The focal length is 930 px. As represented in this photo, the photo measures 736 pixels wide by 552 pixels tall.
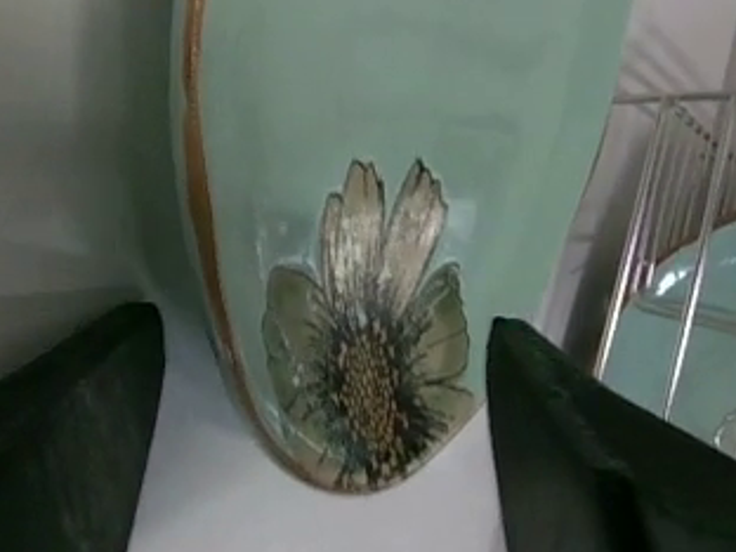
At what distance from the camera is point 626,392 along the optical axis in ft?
1.265

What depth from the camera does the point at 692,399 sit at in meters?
0.377

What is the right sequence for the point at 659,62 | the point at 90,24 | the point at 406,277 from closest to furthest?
the point at 90,24 → the point at 406,277 → the point at 659,62

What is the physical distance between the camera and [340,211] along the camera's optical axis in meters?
0.185

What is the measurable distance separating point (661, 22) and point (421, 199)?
24.7cm

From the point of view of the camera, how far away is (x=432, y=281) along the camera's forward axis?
0.231 metres

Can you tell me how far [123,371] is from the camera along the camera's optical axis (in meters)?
0.128

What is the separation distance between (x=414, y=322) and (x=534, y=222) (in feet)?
0.207

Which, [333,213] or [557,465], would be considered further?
[333,213]

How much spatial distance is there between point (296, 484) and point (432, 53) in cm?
10.2

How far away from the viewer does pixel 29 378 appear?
0.108m

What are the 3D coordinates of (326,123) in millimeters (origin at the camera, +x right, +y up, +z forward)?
(-8, 29, 173)

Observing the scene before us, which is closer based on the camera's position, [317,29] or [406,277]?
[317,29]

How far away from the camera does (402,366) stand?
0.220 meters

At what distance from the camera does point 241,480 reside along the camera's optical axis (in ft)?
0.632

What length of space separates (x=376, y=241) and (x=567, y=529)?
11.7 centimetres

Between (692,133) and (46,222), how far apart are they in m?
0.390

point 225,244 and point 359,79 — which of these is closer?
point 225,244

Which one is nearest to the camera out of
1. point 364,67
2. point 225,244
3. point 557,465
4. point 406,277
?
point 557,465

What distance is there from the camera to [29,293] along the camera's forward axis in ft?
0.423

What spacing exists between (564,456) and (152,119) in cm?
8.3

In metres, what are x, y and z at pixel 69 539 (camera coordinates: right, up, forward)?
(-0.034, -0.030, 0.107)

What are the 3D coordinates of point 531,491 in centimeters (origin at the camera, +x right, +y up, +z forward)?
(1.9, -2.4, 10.7)
